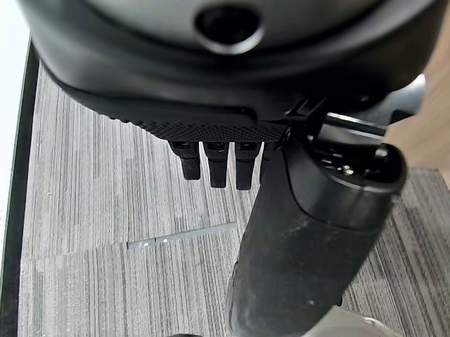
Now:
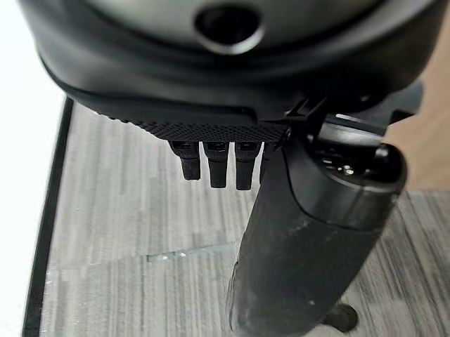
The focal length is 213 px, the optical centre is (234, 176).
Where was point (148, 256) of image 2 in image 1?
[127, 243]
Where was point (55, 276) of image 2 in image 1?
[28, 267]
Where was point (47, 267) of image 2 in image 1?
[20, 258]
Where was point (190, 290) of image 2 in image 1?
[173, 275]
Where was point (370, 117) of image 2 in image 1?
on the gripper
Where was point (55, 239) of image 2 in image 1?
[25, 228]
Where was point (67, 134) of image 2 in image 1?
[31, 113]
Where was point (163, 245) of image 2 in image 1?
[144, 231]
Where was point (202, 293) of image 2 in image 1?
[186, 278]
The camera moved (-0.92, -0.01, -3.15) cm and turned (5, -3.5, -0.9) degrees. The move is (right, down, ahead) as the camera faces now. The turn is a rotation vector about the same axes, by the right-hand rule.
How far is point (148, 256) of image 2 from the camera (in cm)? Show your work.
Same point in image 1: (127, 243)
Lens distortion: small
Corrected for the turn = (127, 243) rotated by (-5, 3.5, 0.9) degrees = (139, 260)
Parallax in x = 139 - 148 = -9 px, too small to triangulate
Depth by eye ≈ 60.7 cm
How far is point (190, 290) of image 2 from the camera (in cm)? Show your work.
Same point in image 1: (173, 275)
Lens distortion: small
Corrected for the turn = (173, 275) rotated by (-5, 3.5, 0.9) degrees = (183, 296)
Parallax in x = 183 - 190 = -7 px, too small to triangulate
Depth by eye ≈ 55.3 cm
